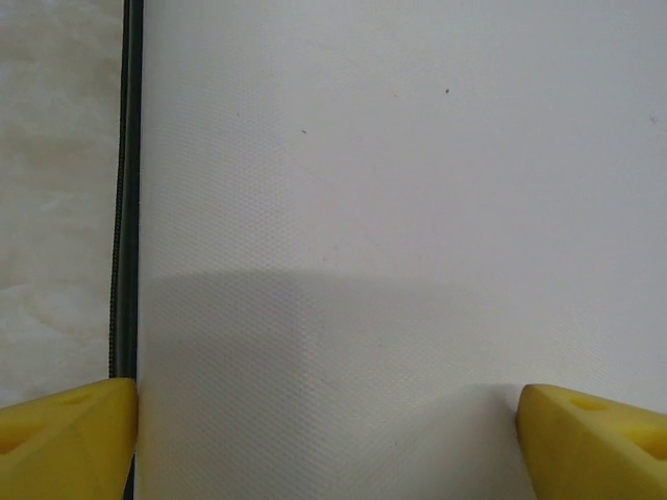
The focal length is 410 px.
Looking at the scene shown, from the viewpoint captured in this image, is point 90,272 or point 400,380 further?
point 90,272

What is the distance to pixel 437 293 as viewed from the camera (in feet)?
0.334

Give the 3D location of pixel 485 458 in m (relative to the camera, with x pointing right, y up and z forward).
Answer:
(0.037, -0.048, 0.094)

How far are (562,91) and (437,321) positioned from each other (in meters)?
0.100

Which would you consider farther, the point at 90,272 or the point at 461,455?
the point at 90,272

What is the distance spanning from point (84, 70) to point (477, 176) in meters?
0.323

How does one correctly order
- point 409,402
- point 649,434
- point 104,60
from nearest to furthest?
point 649,434
point 409,402
point 104,60

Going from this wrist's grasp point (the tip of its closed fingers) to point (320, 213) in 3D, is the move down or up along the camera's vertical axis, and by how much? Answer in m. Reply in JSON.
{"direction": "up", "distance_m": 0.044}

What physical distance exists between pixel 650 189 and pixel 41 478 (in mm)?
188

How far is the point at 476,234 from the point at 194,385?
8.0cm

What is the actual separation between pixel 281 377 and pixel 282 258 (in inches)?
1.00

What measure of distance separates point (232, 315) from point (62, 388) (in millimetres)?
213

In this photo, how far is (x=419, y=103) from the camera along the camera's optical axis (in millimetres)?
116

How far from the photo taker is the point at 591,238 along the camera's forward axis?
0.127 m

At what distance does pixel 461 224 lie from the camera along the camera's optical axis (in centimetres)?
11.0

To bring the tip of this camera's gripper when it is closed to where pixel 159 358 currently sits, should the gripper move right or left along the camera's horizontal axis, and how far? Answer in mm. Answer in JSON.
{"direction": "left", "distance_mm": 39}

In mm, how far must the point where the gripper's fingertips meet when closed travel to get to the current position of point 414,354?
22

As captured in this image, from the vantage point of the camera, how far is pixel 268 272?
9.0 centimetres

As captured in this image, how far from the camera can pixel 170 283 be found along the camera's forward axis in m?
0.094

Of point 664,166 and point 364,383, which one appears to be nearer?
point 364,383

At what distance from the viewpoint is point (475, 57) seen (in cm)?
13.0

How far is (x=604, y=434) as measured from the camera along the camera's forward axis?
67 mm

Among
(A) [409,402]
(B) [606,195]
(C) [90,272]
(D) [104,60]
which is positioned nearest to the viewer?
(A) [409,402]

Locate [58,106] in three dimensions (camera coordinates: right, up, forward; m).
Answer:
(-0.194, 0.107, 0.294)

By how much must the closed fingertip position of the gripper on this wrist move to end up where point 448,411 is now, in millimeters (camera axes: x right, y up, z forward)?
(27, -2, 1)

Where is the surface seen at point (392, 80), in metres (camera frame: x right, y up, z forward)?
(0.019, 0.049, 0.115)

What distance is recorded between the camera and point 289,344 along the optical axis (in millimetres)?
87
